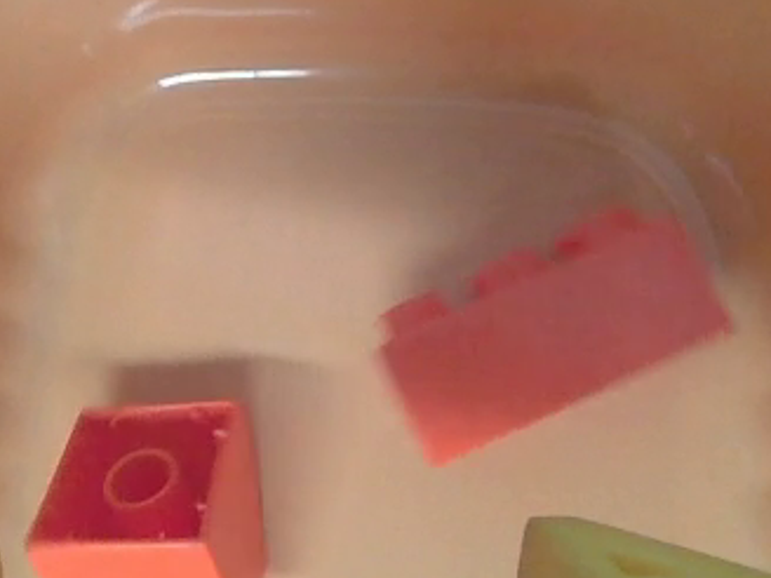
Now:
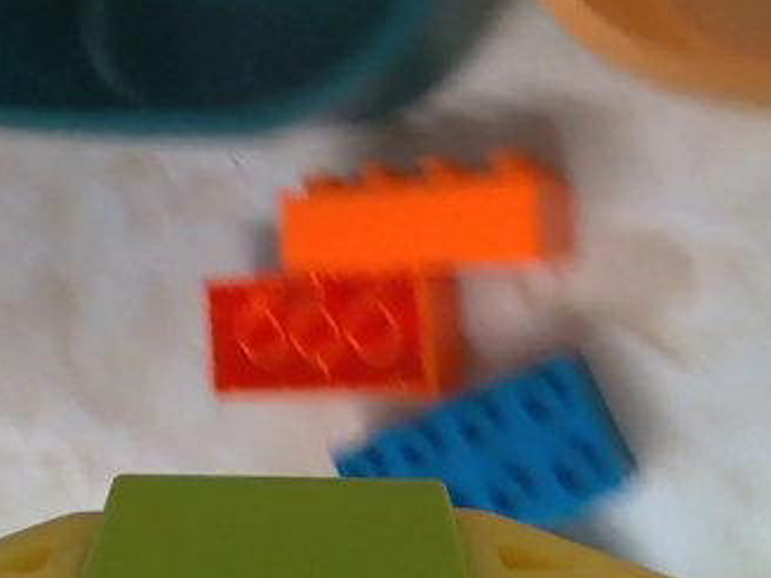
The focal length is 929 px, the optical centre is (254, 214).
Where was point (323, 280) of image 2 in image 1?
out of view
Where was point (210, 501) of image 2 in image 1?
moved
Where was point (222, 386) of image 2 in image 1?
out of view
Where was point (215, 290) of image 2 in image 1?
out of view
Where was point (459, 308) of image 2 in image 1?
out of view
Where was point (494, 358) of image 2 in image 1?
out of view
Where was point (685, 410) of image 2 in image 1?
out of view
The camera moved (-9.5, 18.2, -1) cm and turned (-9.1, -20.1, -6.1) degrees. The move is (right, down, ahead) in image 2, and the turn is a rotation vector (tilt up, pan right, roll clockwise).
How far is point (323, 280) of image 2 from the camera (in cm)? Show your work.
Match in image 1: out of view, so can't triangulate
Depth ~ 23.7 cm
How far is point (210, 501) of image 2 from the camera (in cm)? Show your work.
Match in image 1: it moved, so can't triangulate
Depth ~ 8.3 cm
